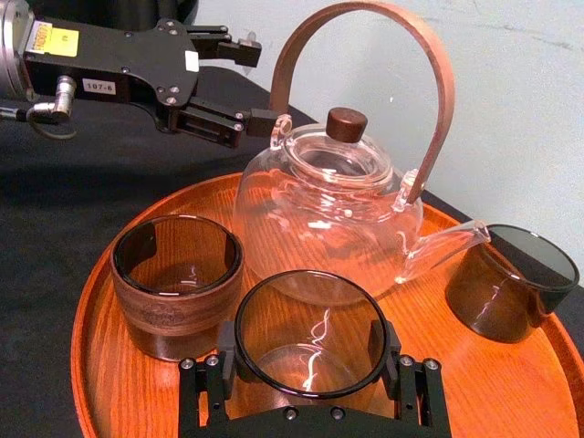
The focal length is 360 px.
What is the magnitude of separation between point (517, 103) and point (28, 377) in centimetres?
44.4

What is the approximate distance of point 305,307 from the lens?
189mm

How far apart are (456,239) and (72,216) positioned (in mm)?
301

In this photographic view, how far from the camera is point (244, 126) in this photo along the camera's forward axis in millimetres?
242

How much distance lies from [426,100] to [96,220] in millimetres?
378

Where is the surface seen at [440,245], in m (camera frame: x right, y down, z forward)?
(0.096, 0.013, 0.236)

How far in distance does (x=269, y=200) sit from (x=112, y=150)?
10.08 inches

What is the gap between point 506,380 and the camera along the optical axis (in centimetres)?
23.3

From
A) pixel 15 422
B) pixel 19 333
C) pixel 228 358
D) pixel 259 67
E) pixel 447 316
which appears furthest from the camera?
pixel 259 67

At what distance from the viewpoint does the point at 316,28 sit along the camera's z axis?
0.229 m

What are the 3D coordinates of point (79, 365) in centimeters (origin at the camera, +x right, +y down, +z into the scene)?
(-11.0, 7.2, 18.3)

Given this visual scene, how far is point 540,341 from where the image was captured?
263 millimetres

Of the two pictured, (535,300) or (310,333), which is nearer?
(310,333)

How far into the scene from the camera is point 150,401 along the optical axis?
0.188m

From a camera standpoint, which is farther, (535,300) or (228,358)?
(535,300)

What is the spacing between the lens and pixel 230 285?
0.187 m

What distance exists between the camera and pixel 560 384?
23.5 cm

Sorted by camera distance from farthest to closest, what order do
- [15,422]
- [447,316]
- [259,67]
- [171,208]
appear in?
[259,67], [171,208], [447,316], [15,422]

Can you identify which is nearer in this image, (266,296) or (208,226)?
(266,296)

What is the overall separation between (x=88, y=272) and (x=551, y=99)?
41.8cm

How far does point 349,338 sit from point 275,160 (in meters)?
0.134

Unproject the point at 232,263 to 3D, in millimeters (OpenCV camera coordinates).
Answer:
(-37, 23, 214)

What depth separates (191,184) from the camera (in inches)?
14.50
